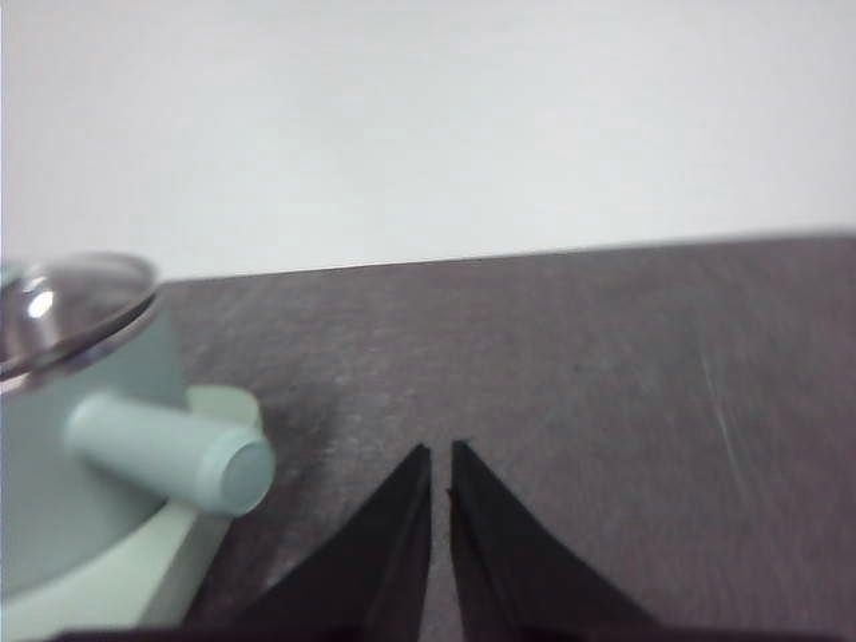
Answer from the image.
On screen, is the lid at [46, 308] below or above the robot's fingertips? above
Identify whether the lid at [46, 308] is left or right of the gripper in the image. left
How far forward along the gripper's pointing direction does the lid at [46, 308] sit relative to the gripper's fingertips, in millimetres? 192
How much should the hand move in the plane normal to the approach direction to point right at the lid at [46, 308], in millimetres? 205 left / 37 down
